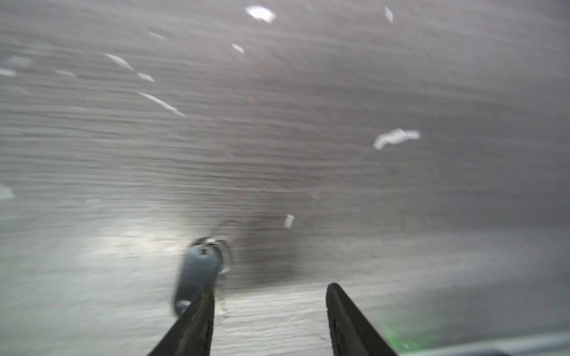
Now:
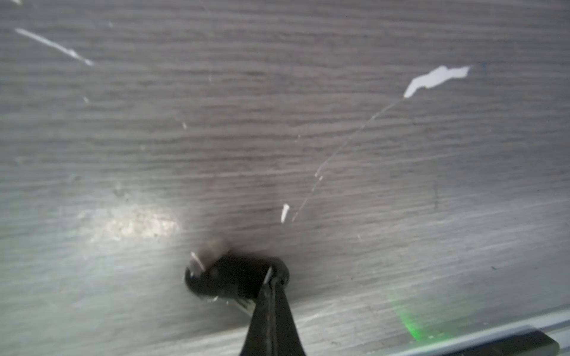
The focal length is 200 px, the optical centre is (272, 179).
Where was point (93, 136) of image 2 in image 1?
[172, 157]
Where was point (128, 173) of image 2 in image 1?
[188, 182]
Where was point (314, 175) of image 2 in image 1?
[312, 196]
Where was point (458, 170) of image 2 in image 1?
[418, 202]
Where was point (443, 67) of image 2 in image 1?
[400, 130]
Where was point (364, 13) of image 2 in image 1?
[347, 95]
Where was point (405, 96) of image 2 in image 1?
[376, 147]
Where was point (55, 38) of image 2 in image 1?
[163, 99]
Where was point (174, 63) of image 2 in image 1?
[228, 117]
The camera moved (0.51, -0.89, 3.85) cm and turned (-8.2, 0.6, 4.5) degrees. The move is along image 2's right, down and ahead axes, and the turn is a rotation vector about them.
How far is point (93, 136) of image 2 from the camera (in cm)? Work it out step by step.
Match in image 1: (172, 157)
Lens distortion: small
With the camera's turn undone = (172, 157) rotated by (8.2, -0.6, -4.5) degrees = (164, 136)
Shift in x = 164 - 93 = 71 px
Pixels from centre = 164 - 272 = -108 px
Depth = (focal length · move right - pixels from centre · move ahead) / shift = (200 · 0.51 - (-108) · 3.85) / 71 = (102 - (-415.8)) / 71 = 517.8 / 71 = 7.3 cm
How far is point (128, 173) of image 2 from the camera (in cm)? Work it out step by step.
Match in image 1: (188, 182)
Lens distortion: small
With the camera's turn undone = (188, 182) rotated by (8.2, -0.6, -4.5) degrees = (184, 160)
Shift in x = 184 - 128 = 56 px
Pixels from centre = 184 - 272 = -88 px
Depth = (focal length · move right - pixels from centre · move ahead) / shift = (200 · 0.51 - (-88) · 3.85) / 56 = (102 - (-338.8)) / 56 = 440.8 / 56 = 7.9 cm
